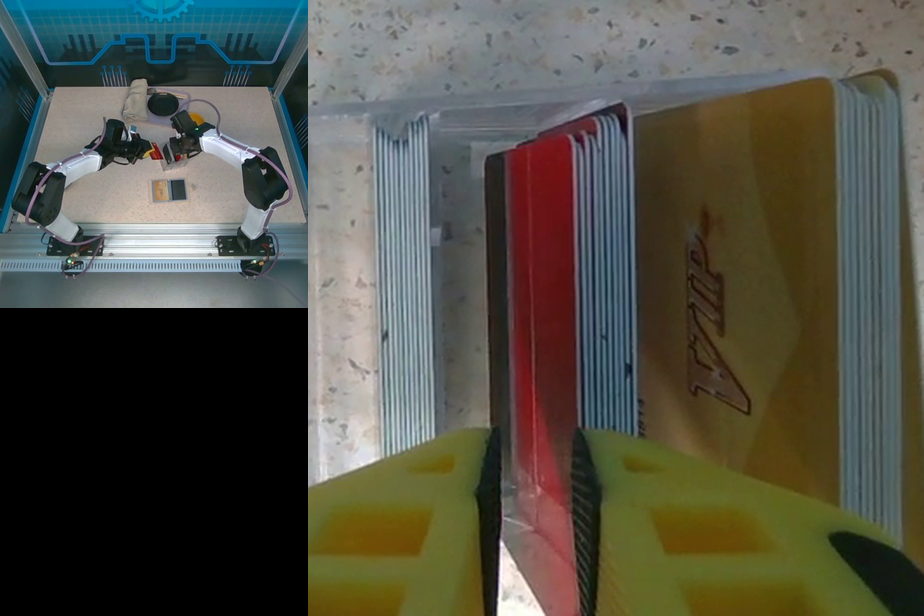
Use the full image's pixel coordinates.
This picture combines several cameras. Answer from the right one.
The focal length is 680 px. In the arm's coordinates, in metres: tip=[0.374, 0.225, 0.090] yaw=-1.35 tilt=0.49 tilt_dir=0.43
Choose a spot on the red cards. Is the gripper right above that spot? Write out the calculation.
Red cards: at (542, 258)
Where the gripper would land: (550, 420)
Error right in the image ≈ -0.001 m
Error up in the image ≈ 0.027 m
Image right, in the arm's axes = (cos(yaw), sin(yaw)) = (cos(-1.35), sin(-1.35)) = (0.219, -0.976)
Image up, in the arm's axes = (-sin(yaw), cos(yaw)) = (0.976, 0.219)
Move = error right × image right + error up × image up = -0.001 × (0.219, -0.976) + 0.027 × (0.976, 0.219) = (0.026, 0.007) m
Goal = tip + move = (0.374, 0.225) + (0.026, 0.007) = (0.400, 0.232) m
Length of the move = √(0.026² + 0.007²) = 0.027 m
Lined up (within 0.02 m)? 0.027 ≥ 0.02, so no
